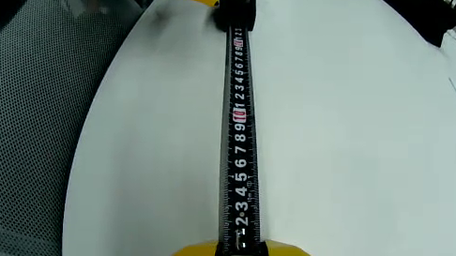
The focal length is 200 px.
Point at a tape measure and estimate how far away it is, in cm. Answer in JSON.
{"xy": [239, 232], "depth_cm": 11.4}
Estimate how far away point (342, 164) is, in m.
0.144
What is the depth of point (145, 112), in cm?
17.5
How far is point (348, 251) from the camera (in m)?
0.116
